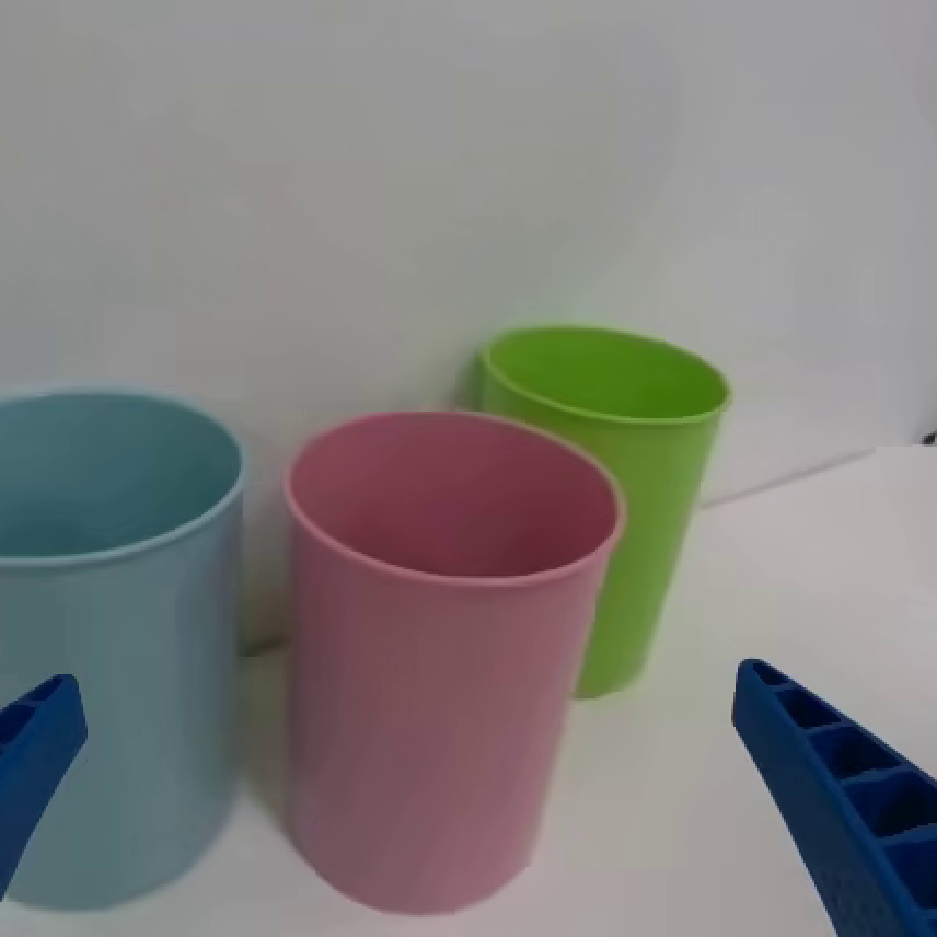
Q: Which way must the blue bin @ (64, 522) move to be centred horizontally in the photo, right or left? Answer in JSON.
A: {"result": "right"}
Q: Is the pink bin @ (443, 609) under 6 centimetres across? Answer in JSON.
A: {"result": false}
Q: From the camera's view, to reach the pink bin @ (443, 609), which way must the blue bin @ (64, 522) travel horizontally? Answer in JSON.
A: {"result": "right"}
